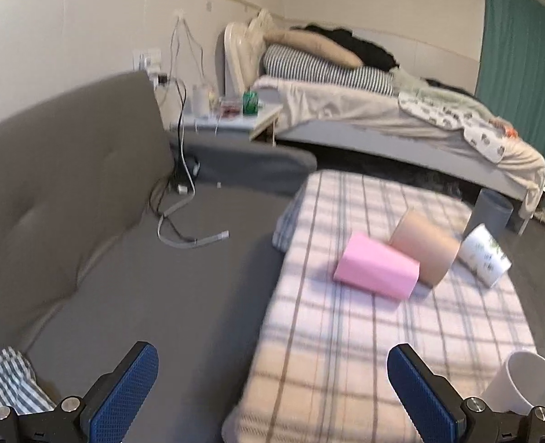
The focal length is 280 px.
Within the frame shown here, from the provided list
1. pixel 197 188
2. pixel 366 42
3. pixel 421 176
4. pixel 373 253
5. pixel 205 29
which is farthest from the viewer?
pixel 421 176

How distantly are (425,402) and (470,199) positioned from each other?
2.081 metres

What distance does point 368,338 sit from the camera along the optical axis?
273 millimetres

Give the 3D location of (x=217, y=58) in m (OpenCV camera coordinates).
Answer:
(-0.306, -0.943, 1.391)

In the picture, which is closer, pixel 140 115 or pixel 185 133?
pixel 140 115

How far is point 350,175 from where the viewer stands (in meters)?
0.620

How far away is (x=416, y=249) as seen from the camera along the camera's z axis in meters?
0.318

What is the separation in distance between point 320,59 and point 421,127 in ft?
2.423

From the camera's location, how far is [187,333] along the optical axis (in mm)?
490

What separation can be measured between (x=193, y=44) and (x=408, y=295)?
138.2 centimetres

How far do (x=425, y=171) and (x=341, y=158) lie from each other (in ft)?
2.001

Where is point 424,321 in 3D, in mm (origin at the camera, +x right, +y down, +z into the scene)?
(187, 116, 291)

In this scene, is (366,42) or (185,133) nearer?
(185,133)

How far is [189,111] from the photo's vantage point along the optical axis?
4.072 feet

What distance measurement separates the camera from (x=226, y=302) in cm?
55.7

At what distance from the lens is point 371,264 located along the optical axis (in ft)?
0.991

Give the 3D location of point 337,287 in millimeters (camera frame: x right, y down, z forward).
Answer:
(81, 81, 337)

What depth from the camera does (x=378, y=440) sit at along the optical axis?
178 millimetres

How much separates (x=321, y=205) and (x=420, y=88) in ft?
6.161

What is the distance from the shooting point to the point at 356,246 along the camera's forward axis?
31.1 centimetres

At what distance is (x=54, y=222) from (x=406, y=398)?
0.710 m

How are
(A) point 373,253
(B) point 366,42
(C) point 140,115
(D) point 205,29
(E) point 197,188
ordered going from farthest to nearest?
(B) point 366,42
(D) point 205,29
(E) point 197,188
(C) point 140,115
(A) point 373,253

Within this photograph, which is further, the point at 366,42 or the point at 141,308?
the point at 366,42
